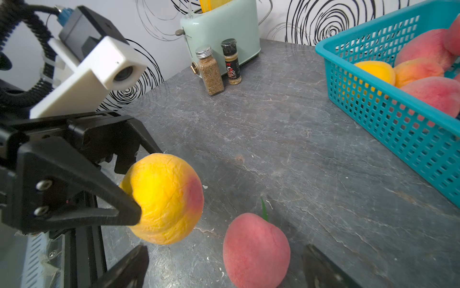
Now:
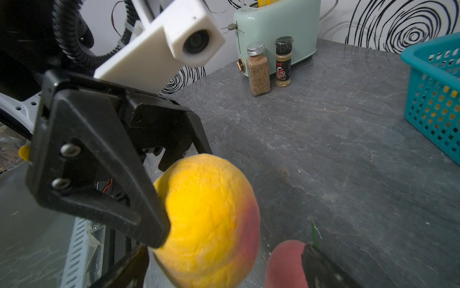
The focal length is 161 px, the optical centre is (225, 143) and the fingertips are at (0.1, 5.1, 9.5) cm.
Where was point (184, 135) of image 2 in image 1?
[130, 139]
